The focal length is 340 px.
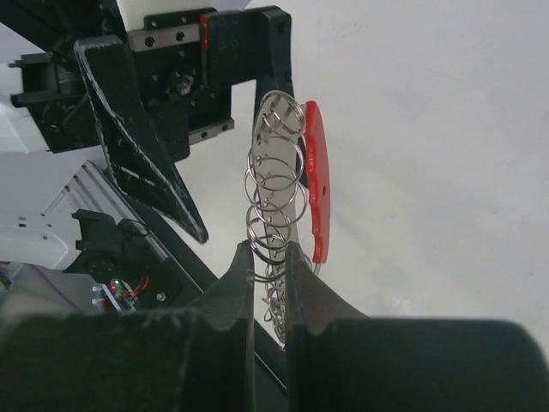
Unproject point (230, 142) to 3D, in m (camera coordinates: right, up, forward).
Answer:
(-0.080, 0.119, 0.593)

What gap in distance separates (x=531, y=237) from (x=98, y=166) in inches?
30.73

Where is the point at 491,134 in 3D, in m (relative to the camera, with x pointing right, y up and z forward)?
(0.280, 0.098, 0.428)

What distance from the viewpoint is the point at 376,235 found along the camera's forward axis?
1.451ft

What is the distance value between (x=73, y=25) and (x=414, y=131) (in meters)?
0.414

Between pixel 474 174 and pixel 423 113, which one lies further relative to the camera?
pixel 423 113

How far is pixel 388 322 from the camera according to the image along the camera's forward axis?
0.033m

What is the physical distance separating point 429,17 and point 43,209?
2.748ft

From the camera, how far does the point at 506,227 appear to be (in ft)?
1.270

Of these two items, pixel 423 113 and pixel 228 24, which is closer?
pixel 228 24

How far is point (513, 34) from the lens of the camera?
46.2 centimetres

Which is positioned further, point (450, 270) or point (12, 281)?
point (12, 281)

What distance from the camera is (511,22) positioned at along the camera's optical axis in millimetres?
468

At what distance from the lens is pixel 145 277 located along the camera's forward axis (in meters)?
0.553

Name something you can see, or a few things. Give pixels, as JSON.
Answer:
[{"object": "bright red tag", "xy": [315, 190]}, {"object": "keyring", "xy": [274, 184]}]

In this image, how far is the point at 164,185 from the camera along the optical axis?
203 millimetres

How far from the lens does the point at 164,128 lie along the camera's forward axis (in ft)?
0.779

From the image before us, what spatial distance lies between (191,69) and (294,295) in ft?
0.643
